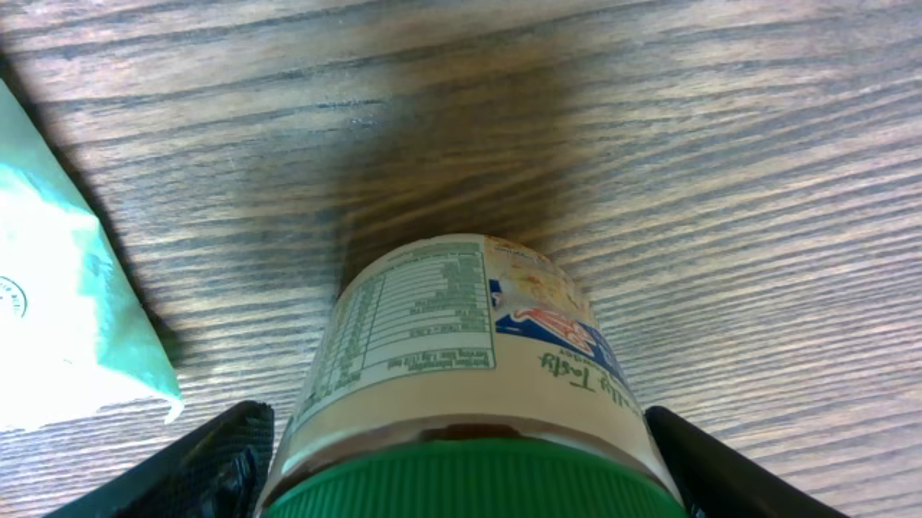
my fingertips and the teal packet, less than 6 inches apart? Write 1 for yes and 0 for no.
1
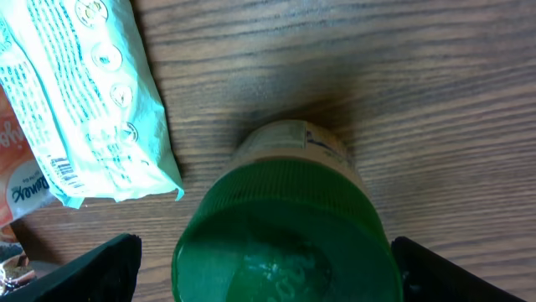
my fingertips and the snack packet at (x=77, y=80), less than 2 inches apart? Write 1 for yes and 0 for no.
0
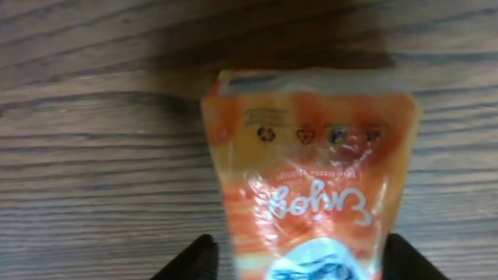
my fingertips and the snack packet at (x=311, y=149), less than 1 inch apart? Write 1 for yes and 0 for no.
0
